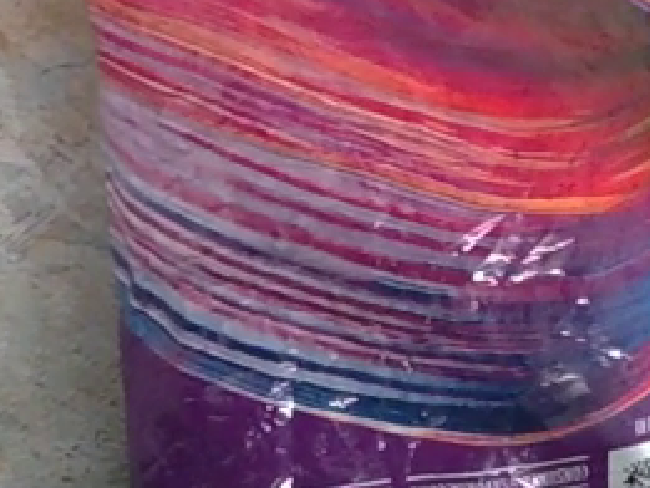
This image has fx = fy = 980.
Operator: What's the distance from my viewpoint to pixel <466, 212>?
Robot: 8.6 cm
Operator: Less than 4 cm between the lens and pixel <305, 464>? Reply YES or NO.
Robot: NO
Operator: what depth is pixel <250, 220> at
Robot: 8.2 cm
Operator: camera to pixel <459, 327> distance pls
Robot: 8.7 cm
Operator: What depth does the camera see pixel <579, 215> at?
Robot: 9.0 cm
